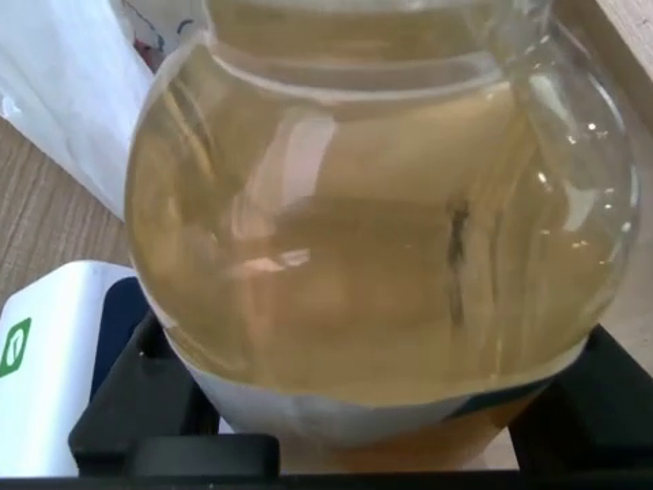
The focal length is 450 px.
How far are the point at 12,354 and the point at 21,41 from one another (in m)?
0.119

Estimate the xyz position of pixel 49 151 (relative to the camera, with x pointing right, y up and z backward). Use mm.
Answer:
(-118, 40, -182)

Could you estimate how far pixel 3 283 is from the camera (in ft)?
0.546

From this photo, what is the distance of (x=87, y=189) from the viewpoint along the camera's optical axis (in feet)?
0.657

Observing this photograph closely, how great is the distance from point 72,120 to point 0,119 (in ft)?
0.157

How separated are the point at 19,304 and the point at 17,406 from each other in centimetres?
4.1

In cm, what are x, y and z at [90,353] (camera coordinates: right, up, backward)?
(-7.1, -3.3, -13.0)

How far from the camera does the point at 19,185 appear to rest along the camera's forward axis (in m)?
0.186

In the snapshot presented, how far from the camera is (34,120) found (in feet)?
0.568

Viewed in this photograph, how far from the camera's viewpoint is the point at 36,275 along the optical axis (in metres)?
0.177

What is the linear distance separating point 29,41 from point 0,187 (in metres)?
0.061

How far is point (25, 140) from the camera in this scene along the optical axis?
0.195m

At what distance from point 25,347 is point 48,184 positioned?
9.1cm

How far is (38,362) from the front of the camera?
0.130m

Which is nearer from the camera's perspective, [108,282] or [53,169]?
[108,282]

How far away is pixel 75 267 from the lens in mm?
143

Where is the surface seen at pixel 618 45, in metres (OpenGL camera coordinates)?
(0.210, 0.144, -0.323)

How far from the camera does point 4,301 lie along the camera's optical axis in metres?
0.164

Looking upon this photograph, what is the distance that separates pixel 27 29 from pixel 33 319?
0.111 m
